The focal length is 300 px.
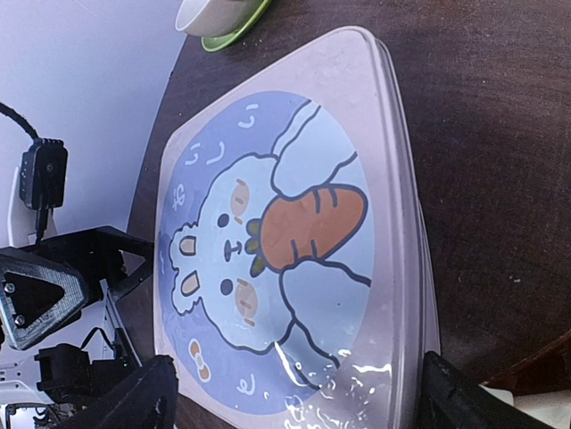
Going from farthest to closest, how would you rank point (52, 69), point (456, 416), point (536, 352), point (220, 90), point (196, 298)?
point (52, 69) > point (220, 90) > point (196, 298) > point (536, 352) > point (456, 416)

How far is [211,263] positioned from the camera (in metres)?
0.145

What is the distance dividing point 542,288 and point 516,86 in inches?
3.88

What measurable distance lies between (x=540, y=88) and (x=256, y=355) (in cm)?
18.4

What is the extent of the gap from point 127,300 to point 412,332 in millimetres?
497

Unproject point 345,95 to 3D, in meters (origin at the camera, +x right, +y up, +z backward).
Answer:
(0.021, 0.045, -0.110)

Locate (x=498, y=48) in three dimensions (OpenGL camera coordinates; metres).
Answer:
(0.113, 0.089, -0.121)

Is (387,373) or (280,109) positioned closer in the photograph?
(387,373)

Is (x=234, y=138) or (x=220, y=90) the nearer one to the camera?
(x=234, y=138)

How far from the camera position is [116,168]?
0.492 m

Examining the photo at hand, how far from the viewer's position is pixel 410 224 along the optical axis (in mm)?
88

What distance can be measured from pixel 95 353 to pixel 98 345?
2.3 centimetres

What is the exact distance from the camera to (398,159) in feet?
0.303

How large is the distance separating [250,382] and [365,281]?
70 millimetres

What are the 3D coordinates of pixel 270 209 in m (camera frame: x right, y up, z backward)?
(-0.008, 0.001, -0.124)

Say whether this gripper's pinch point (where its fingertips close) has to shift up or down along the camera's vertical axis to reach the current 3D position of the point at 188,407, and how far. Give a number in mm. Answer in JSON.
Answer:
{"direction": "down", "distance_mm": 163}

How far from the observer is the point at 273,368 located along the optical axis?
0.358 ft

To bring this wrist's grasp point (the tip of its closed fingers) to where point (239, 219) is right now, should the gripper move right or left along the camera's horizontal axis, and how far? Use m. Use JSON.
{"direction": "left", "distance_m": 0.025}

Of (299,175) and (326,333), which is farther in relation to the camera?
(299,175)

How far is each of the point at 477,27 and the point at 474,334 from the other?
0.546ft

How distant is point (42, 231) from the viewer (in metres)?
0.181

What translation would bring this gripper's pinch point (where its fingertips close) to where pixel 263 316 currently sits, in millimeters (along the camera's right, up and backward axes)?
(-12, 13, -25)

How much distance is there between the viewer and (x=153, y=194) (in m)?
0.413

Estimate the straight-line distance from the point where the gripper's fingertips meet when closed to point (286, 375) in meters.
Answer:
0.014

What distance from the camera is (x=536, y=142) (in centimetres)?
10.7

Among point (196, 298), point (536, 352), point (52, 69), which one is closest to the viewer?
point (536, 352)

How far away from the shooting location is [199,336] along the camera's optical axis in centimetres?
14.6
